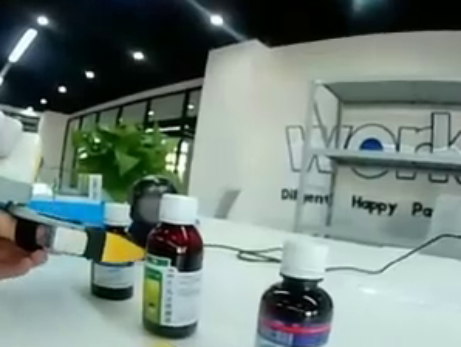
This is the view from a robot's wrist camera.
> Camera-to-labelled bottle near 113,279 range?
The distance between the lens and the labelled bottle near 113,279 is 12.1 in.
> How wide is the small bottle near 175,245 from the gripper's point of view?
Measured across, the small bottle near 175,245 comes to 1.7 in.
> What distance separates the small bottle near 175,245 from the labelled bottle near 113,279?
The small bottle near 175,245 and the labelled bottle near 113,279 are 4.4 in apart.
